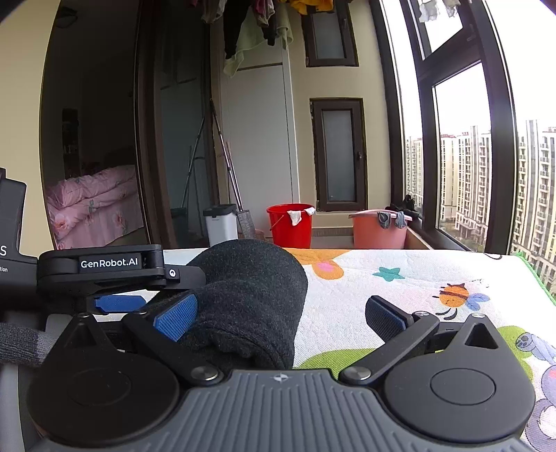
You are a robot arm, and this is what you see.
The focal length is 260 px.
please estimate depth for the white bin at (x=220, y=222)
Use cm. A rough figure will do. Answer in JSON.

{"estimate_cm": 169}

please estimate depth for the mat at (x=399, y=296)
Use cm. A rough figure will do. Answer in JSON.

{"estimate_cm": 28}

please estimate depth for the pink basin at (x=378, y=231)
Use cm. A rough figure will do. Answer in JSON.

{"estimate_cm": 144}

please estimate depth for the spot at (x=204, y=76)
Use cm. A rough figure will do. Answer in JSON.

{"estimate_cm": 191}

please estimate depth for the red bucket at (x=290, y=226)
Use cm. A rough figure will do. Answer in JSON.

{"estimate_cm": 179}

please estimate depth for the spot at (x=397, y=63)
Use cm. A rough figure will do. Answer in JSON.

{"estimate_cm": 169}

